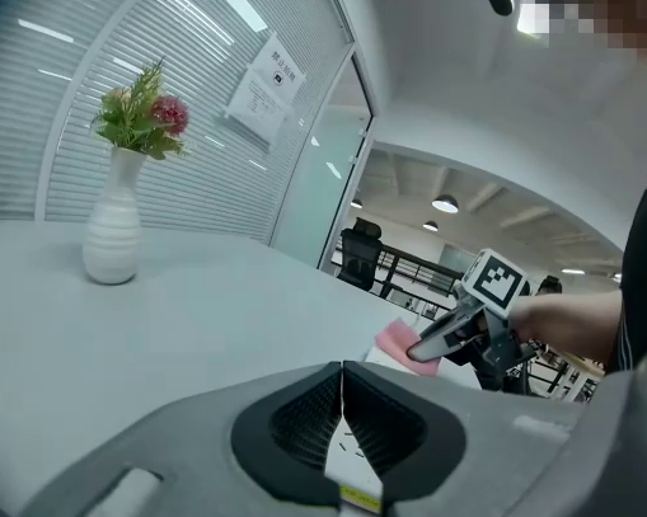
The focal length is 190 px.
The surface at (362,395) lies at roughly 0.08 meters from the camera.
The real-world distance between the surface at (224,281) and the surface at (441,102) is approximately 2.99 meters.
The range from the camera to the surface at (331,159) is 1.71 meters.
The surface at (331,159) and the surface at (333,235) are 0.85 meters apart.
From where the picture was taken, the surface at (300,112) is about 1.03 meters away.
Looking through the camera, the surface at (224,281) is about 0.41 meters away.
From the lens, the surface at (333,235) is about 2.22 meters away.
The surface at (441,102) and the surface at (397,173) differ in depth, and the closer of them is the surface at (441,102).
